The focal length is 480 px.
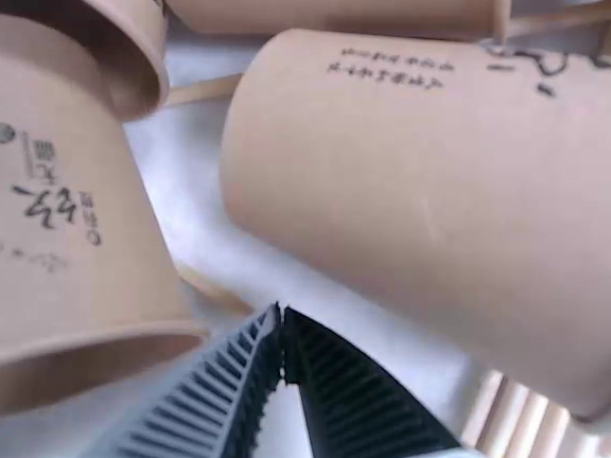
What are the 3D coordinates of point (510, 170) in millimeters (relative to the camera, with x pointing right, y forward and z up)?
(33, 78, 9)

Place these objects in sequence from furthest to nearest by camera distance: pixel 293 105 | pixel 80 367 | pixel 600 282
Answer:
pixel 80 367 → pixel 293 105 → pixel 600 282

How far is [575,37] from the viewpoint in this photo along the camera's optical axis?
0.141 metres

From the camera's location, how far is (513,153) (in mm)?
78

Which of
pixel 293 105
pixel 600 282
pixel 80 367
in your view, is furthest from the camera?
pixel 80 367

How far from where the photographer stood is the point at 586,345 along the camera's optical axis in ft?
0.247

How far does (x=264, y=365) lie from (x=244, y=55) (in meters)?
0.092

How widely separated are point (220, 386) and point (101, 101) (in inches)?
2.92

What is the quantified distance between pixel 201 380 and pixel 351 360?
0.033 metres

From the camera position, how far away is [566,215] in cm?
7.4

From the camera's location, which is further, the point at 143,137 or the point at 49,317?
the point at 143,137

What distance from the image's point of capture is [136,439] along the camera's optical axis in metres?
0.085

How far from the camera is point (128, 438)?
8.3 centimetres

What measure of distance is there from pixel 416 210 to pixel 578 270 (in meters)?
0.026

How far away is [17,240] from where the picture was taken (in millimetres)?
83

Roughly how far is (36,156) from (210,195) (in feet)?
0.196

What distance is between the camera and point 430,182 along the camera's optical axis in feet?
0.274

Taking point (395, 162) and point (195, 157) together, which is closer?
point (395, 162)

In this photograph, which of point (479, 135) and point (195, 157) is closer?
point (479, 135)

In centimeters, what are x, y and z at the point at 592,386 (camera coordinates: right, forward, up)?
(4.6, 7.8, -2.5)

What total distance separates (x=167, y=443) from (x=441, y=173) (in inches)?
2.63

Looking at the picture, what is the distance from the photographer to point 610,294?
7.1 centimetres

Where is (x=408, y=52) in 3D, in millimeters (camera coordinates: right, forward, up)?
(20, 95, 35)
